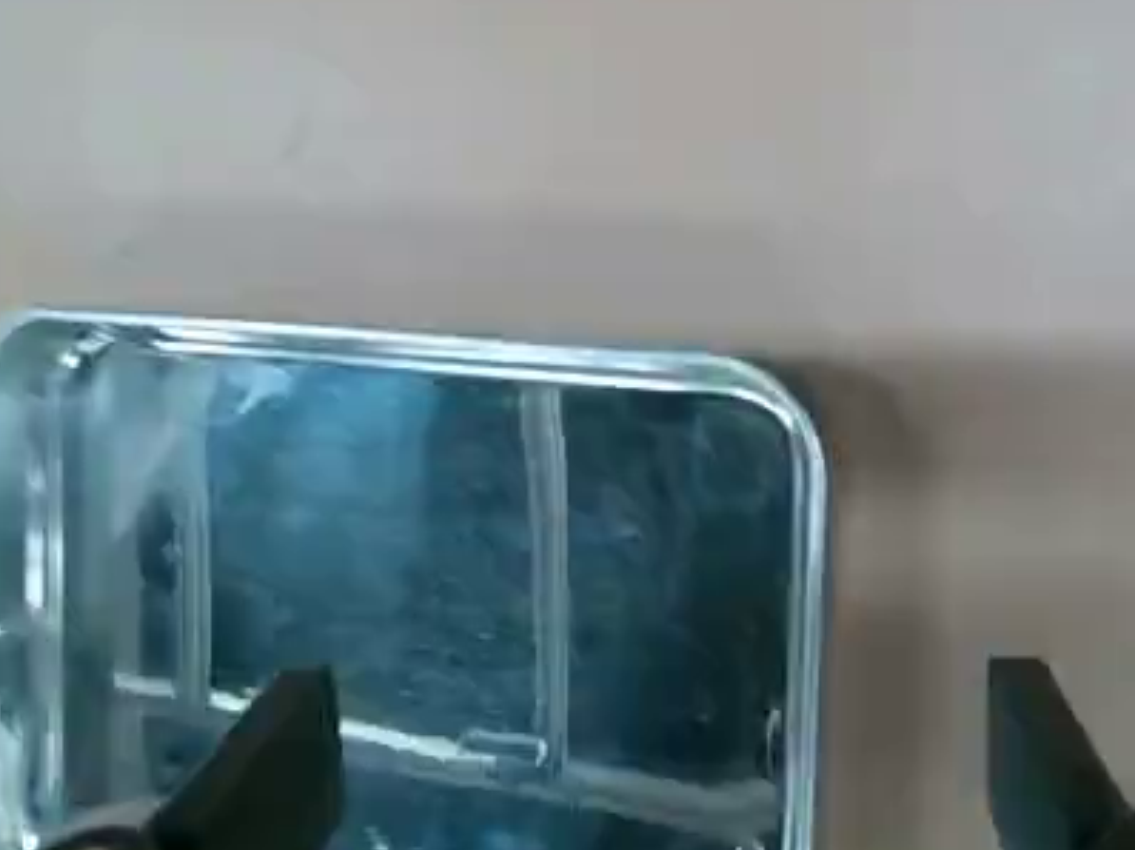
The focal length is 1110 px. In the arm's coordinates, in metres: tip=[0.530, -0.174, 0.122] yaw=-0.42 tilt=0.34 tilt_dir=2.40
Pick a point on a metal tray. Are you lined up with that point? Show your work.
Metal tray: pixel (548, 554)
Going straight down, the gripper lands at: (859, 500)
Error right in the picture ≈ -0.083 m
Error up in the picture ≈ -0.018 m
Picture right, in the arm's axes = (cos(yaw), sin(yaw)) = (cos(-0.42), sin(-0.42)) = (0.913, -0.408)
Picture up, in the arm's axes = (-sin(yaw), cos(yaw)) = (0.408, 0.913)
Move = error right × picture right + error up × picture up = -0.083 × (0.913, -0.408) + (-0.018) × (0.408, 0.913) = (-0.083, 0.017) m
New position = tip + move = (0.530, -0.174) + (-0.083, 0.017) = (0.447, -0.157) m
Length of the move = √((-0.083)² + 0.017²) = 0.085 m
Lined up (within 0.02 m)? 0.085 ≥ 0.02, so no
